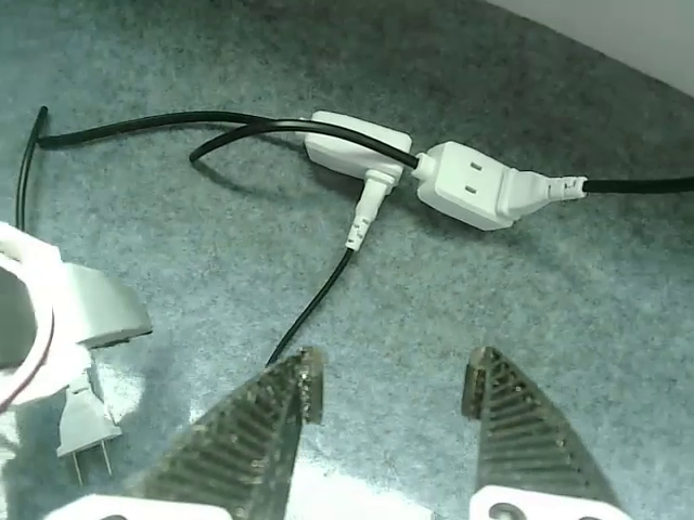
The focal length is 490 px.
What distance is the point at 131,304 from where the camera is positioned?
16.1 cm

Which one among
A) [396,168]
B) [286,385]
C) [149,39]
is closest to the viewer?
[286,385]

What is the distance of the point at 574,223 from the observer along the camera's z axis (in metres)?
0.262

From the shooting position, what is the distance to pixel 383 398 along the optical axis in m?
0.235

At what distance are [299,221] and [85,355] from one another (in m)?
0.131

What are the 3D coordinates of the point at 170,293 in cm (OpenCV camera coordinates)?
(-9.1, 1.5, 23.5)

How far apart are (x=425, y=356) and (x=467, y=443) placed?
0.045m

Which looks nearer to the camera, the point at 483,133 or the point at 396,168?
the point at 396,168

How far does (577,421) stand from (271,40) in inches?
9.95

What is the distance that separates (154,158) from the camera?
0.247 metres

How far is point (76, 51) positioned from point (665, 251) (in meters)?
0.328

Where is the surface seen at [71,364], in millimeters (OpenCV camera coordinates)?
(-76, 27, 130)

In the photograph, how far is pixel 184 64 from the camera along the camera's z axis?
0.259m

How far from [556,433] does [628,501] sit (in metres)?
0.188

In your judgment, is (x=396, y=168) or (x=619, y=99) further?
(x=619, y=99)

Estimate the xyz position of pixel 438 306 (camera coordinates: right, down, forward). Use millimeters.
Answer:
(40, 23, 246)

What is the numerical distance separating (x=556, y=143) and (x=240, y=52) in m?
0.178

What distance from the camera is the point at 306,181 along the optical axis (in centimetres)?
25.2

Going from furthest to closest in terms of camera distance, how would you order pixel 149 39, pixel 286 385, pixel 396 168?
pixel 149 39 > pixel 396 168 > pixel 286 385

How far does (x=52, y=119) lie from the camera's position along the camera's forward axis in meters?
0.247

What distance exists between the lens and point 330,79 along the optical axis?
264 mm

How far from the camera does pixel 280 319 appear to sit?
238 millimetres
